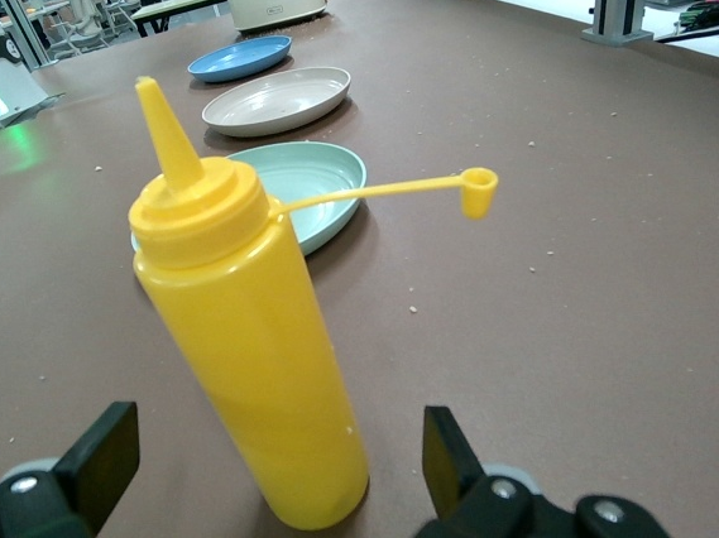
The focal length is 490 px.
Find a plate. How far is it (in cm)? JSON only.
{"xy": [277, 102], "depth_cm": 65.2}
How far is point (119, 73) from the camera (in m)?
1.15
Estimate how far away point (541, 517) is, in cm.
9.9
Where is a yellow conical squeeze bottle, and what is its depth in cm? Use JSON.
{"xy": [220, 267], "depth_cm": 12.6}
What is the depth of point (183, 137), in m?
0.13
